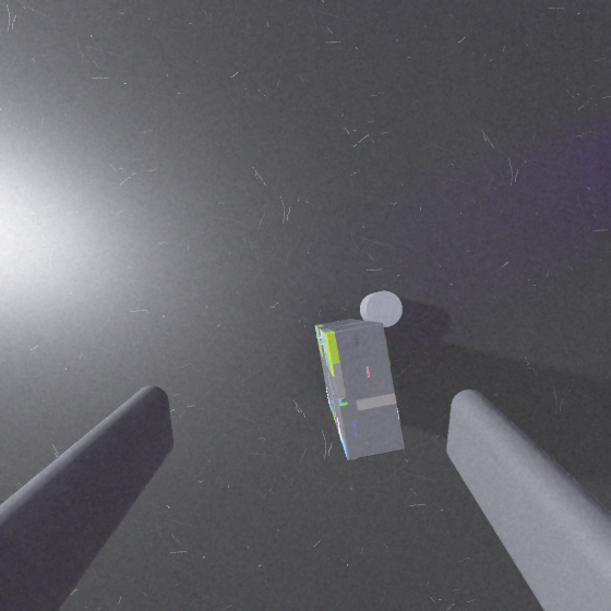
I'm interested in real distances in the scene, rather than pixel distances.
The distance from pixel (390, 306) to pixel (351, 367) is 9.3 centimetres.
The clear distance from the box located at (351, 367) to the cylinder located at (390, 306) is 1.0 centimetres.
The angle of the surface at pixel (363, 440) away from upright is 90 degrees.
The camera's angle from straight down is 2 degrees.
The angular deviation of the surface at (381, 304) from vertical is 90 degrees.
